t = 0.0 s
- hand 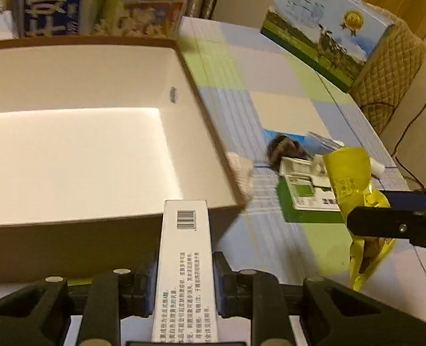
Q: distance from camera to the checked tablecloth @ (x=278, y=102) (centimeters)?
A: 55.9 cm
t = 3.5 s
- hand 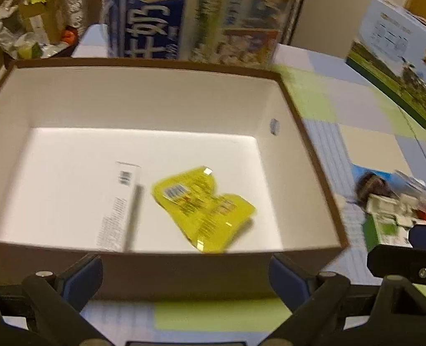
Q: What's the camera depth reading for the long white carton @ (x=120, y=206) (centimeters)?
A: 30.1 cm
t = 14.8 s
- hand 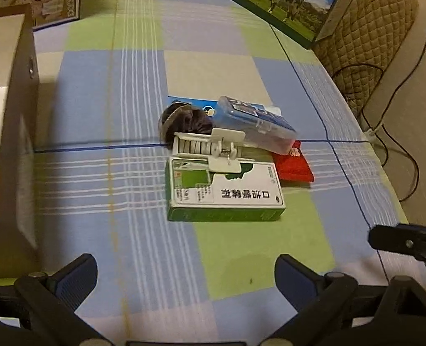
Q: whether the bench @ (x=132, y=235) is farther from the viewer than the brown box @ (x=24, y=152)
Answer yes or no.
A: yes
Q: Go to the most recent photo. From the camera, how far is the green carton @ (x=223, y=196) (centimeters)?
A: 29.0 cm
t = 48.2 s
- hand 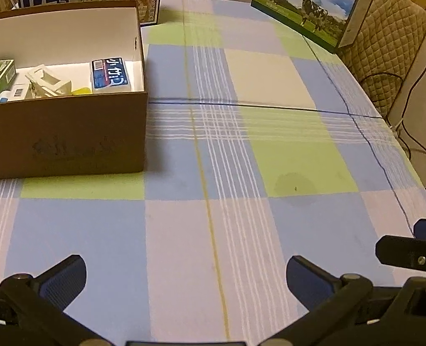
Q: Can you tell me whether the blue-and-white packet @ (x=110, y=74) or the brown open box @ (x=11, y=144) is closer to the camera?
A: the brown open box
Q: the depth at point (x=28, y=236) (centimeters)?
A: 27.9 cm
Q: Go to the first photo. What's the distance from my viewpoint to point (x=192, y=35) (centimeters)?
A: 63.1 cm
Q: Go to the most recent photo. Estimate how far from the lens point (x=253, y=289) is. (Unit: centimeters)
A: 29.4 cm
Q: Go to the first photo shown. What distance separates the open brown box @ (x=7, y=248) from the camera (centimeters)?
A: 18.3 cm
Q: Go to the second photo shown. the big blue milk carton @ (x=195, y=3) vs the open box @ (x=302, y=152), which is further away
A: the big blue milk carton
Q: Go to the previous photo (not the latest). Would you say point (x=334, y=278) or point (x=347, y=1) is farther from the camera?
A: point (x=347, y=1)
